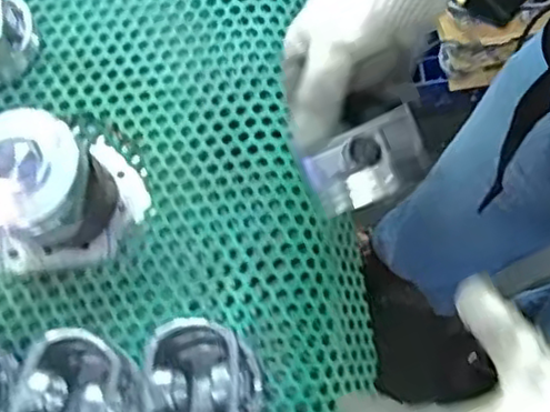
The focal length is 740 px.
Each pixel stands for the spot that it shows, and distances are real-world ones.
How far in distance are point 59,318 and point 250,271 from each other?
0.129 m

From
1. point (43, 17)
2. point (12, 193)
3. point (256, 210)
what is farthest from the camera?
point (43, 17)

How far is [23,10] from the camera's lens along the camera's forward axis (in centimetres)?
57.0

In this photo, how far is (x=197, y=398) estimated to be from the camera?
1.583 ft

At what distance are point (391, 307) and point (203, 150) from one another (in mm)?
707

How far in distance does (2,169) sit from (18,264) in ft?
0.312

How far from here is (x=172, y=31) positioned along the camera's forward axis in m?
0.564

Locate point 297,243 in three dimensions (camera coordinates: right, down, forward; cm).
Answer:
(1.6, 2.6, 51.2)

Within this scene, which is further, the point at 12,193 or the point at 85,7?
the point at 85,7

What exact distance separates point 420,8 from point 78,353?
30.5cm

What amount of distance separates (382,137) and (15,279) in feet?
0.909

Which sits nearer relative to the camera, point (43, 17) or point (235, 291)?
point (235, 291)

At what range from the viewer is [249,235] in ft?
1.681

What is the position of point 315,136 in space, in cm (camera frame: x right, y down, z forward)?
(2.1, -3.7, 38.9)

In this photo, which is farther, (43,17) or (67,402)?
(43,17)

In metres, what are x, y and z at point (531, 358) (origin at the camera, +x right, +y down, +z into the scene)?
(0.119, 0.071, 0.336)

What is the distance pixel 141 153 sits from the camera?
21.33 inches

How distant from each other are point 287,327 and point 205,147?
140 millimetres

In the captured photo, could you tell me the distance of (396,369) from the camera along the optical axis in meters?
1.130

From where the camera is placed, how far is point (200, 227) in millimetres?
518

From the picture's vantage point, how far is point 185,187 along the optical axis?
52.8cm

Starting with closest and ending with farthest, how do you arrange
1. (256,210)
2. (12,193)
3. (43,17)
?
(12,193), (256,210), (43,17)

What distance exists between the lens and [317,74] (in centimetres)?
38.1
